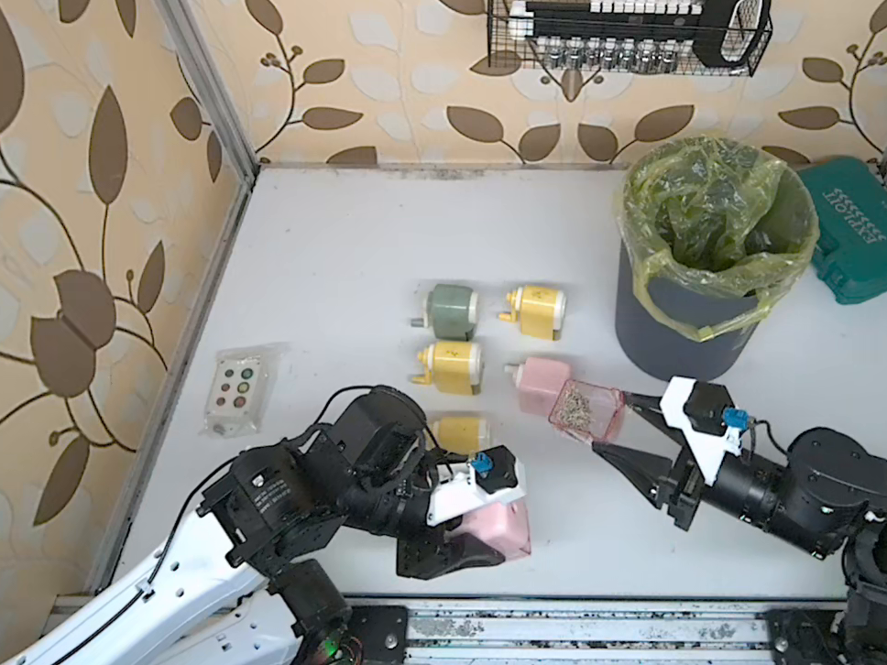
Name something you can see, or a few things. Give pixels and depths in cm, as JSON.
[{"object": "green pencil sharpener", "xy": [452, 310], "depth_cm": 96.3}, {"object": "socket set holder black", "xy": [617, 31], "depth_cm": 85.7}, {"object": "white button remote box", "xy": [237, 381], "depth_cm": 92.9}, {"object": "grey trash bin", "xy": [657, 352], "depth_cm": 98.7}, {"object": "green plastic tool case", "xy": [871, 243], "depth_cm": 105.4}, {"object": "green plastic bin liner", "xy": [737, 216], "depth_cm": 82.4}]
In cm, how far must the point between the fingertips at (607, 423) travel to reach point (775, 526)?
16.4
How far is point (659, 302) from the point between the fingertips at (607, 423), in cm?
20.7
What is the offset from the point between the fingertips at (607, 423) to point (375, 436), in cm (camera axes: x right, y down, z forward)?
-19.6, -1.6, -9.2
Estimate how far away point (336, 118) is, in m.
1.181
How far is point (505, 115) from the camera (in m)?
1.180
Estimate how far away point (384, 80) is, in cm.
111.5
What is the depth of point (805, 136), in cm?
120.8
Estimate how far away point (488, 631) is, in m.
0.765
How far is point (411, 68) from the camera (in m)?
1.105
